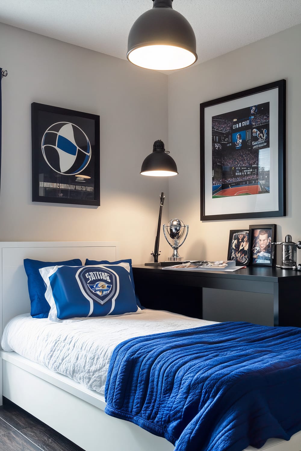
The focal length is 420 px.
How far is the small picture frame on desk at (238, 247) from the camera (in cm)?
314.1
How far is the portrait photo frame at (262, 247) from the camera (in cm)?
300.8
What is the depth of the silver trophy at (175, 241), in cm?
339.1
